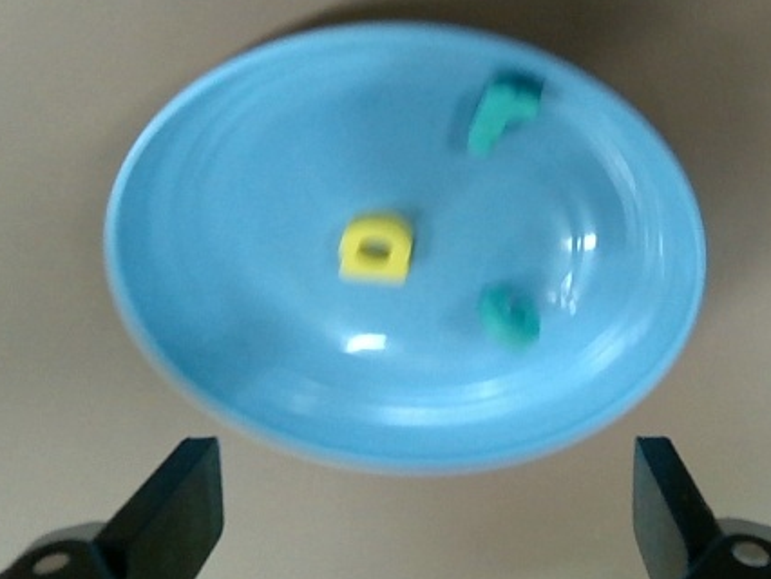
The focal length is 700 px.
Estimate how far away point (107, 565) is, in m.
0.10
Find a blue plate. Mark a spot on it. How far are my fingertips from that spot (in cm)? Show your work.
Where the fingertips would meet: pixel (430, 452), depth ≈ 16.4 cm
Blue plate: pixel (563, 223), depth ≈ 24.2 cm
Forward = object depth - fingertip depth = 24.2 - 16.4 = 7.8 cm
Right of the fingertips ≈ 4.1 cm
Down from the fingertips ≈ -5.0 cm
Total distance = √(forward² + right² + down²) = √(7.8² + 4.1² + (-5.0)²) = 10.1 cm
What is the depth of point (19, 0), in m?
0.20
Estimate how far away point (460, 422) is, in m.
0.29
